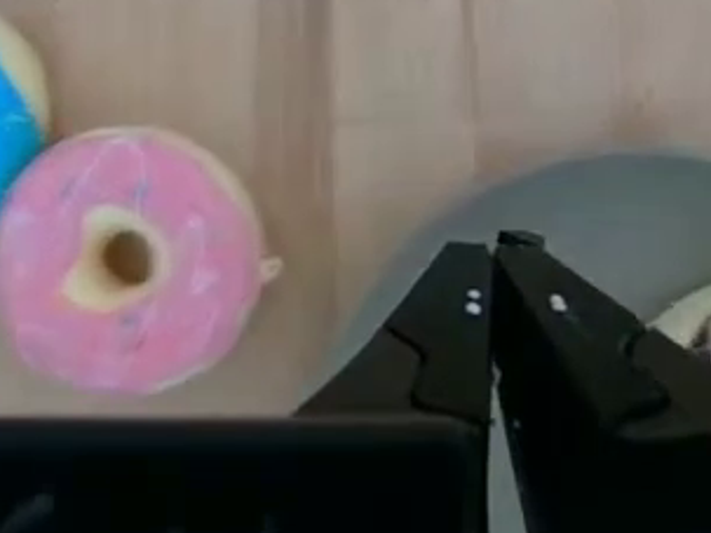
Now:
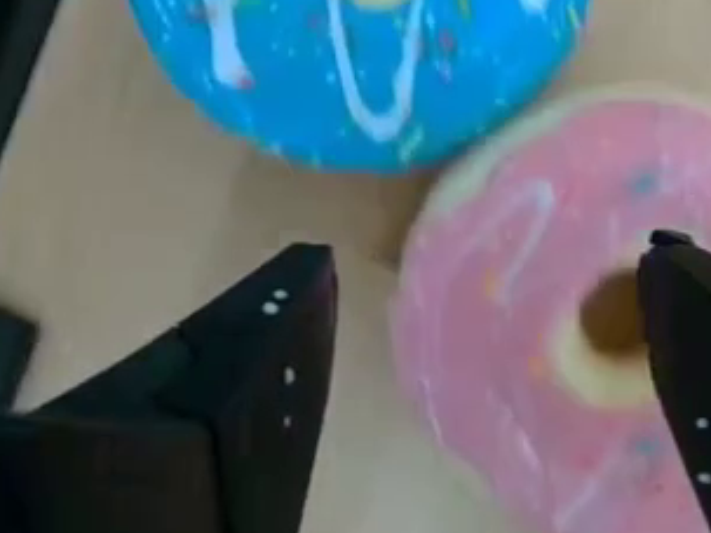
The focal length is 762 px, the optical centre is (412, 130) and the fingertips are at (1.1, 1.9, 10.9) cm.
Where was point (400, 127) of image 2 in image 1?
out of view
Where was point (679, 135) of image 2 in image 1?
[78, 155]
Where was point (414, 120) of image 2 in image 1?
out of view
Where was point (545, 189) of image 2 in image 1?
[22, 212]
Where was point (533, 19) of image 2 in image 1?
out of view
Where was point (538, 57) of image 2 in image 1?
[5, 145]
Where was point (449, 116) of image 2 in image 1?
out of view
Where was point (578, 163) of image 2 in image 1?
[34, 191]
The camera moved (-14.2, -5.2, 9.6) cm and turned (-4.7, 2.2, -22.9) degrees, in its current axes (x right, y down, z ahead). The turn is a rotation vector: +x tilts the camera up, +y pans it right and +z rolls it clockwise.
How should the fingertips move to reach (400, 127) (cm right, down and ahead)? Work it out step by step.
Same point in image 1: out of view, so can't triangulate
Depth ~ 12.4 cm
Right of the camera = (x - centre x) * depth / focal length = (400 - 412) * 12.4 / 762 = -0.2 cm
Down from the camera = (y - centre y) * depth / focal length = (127 - 130) * 12.4 / 762 = 0.0 cm
Offset = (right, down, depth) - fingertips = (-0.2, 0.0, 12.4) - (1.1, 1.9, 10.9) = (-1.3, -1.9, 1.5) cm
Between the fingers? no
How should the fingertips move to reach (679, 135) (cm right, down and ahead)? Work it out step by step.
Same point in image 1: (78, 155)
Lens distortion: small
Corrected for the turn = (78, 155) rotated by (4.7, -2.2, 22.9) degrees = (70, -47)
Disparity in x = 70 - 679 = -609 px
Pixels from centre = 70 - 412 = -342 px
Depth = (focal length * move right - pixels from centre * move ahead) / disparity = (762 * (-14.2) - (-342) * 9.6) / (-609) = (-10820.4 - (-3283.2)) / (-609) = -7537.2 / (-609) = 12.4 cm
Right of the camera = (x - centre x) * depth / focal length = (679 - 412) * 12.4 / 762 = 4.3 cm
Down from the camera = (y - centre y) * depth / focal length = (135 - 130) * 12.4 / 762 = 0.1 cm
Offset = (right, down, depth) - fingertips = (4.3, 0.1, 12.4) - (1.1, 1.9, 10.9) = (3.2, -1.8, 1.5) cm
Between the fingers? no
